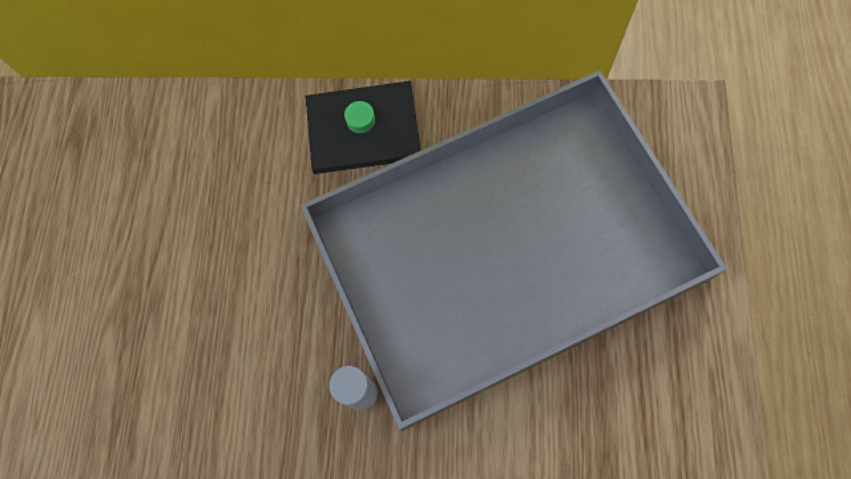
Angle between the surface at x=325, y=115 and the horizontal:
0°
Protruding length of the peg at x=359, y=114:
1.0 centimetres
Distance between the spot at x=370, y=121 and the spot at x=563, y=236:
16.8 centimetres
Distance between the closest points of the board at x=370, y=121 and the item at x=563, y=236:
0.6 centimetres
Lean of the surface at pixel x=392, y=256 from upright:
90°
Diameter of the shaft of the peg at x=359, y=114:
2.2 centimetres
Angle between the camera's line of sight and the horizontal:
72°
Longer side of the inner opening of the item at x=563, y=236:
23.7 centimetres
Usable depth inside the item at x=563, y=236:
2.5 centimetres
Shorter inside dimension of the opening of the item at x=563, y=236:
16.4 centimetres
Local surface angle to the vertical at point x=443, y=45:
0°
